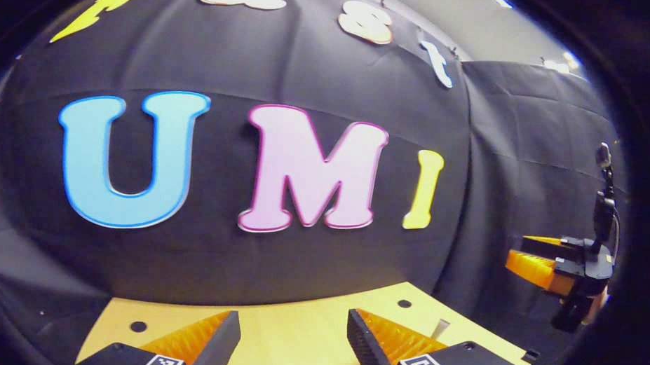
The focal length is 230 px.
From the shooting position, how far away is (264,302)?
536 millimetres

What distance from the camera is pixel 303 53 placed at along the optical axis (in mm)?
465

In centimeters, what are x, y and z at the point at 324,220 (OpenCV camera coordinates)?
(-0.1, 10.7, 55.3)

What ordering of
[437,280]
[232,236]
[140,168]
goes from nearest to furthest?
[140,168]
[232,236]
[437,280]

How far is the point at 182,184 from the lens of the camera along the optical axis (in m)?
0.388

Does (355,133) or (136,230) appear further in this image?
(355,133)

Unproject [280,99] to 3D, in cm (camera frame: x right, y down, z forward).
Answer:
(-9.1, -20.8, 45.4)

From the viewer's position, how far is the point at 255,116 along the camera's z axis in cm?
43.3

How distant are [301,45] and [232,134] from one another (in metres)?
0.312

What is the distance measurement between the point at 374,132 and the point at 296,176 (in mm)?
256

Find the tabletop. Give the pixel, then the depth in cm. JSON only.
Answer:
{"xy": [280, 346], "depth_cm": 39.5}

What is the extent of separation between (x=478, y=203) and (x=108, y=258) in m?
1.371

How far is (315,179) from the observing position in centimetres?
51.8

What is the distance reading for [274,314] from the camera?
525 millimetres

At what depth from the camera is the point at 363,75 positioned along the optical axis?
55.5cm

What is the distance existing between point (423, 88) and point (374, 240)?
0.616 m

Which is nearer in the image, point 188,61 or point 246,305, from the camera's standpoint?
point 188,61

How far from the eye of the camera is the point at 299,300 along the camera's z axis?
58.7 cm
